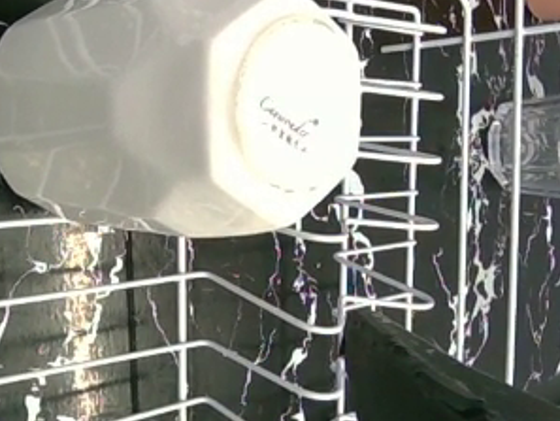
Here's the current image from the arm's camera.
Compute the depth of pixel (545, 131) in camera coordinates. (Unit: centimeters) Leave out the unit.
50.7
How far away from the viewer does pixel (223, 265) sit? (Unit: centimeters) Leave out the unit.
36.6
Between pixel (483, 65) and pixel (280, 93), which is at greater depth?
pixel (483, 65)
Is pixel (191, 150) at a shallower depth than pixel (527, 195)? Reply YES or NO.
YES
